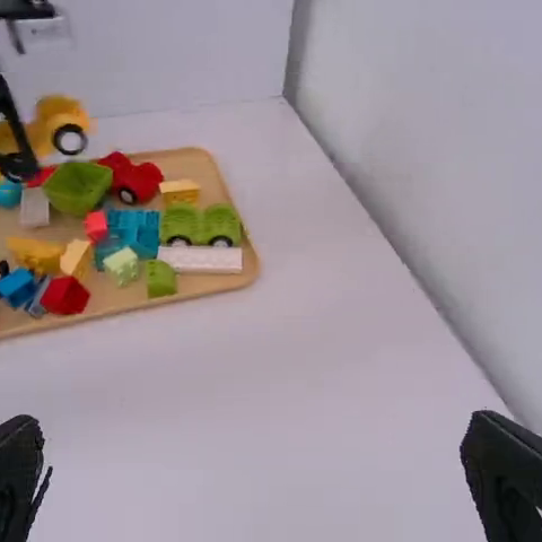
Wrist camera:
Prompt: Is the gripper going to be short of the small yellow block at column 77, row 259 even after moving 500 mm in the direction it points? (yes/no)
Response: no

Prompt: What left-right shift would put the TCP in line with the small yellow block at column 77, row 259?
Response: left 188 mm

